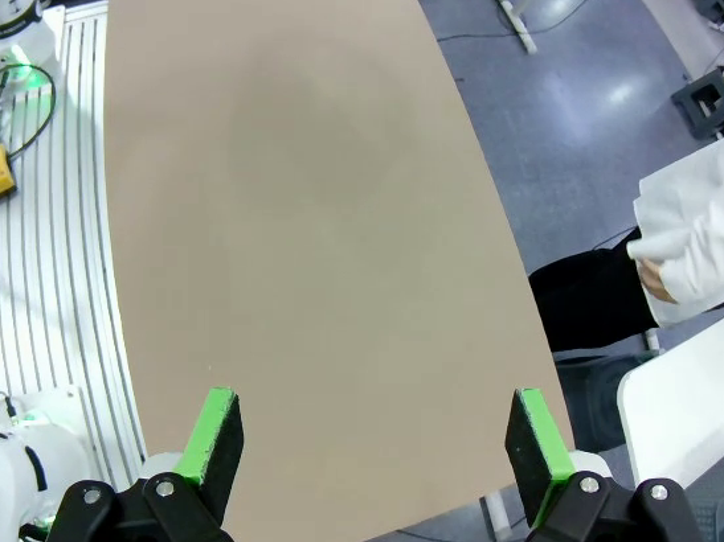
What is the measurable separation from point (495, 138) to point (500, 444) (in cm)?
159.2

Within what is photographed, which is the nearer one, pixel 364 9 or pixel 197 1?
pixel 197 1

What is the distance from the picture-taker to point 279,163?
0.69m

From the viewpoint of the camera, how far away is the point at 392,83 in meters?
0.78

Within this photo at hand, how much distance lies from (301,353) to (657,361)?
0.66 metres

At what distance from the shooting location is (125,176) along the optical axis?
0.62m

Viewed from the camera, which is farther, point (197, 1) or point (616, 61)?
point (616, 61)

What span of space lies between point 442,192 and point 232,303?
0.36 meters

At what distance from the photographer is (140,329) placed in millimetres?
571

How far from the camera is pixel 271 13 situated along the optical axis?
0.76 metres

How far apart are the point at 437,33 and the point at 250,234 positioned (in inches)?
73.17

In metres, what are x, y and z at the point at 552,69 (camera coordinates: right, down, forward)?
(0.992, -1.053, 2.210)

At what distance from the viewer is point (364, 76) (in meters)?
0.77

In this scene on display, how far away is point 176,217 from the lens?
0.62 metres

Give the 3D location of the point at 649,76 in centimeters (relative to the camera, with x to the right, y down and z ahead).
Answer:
(182.4, -124.6, 248.6)

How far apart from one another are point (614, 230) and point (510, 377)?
1.65 meters

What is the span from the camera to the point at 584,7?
8.256 ft

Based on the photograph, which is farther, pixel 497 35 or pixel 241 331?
pixel 497 35

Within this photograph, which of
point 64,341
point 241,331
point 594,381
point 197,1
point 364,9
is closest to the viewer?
point 241,331

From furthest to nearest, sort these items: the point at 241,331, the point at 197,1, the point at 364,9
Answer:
1. the point at 364,9
2. the point at 197,1
3. the point at 241,331

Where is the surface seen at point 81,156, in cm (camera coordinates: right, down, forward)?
(-50.7, -20.9, 74.8)

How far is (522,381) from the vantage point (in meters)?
0.68

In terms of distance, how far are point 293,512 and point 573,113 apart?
88.70 inches
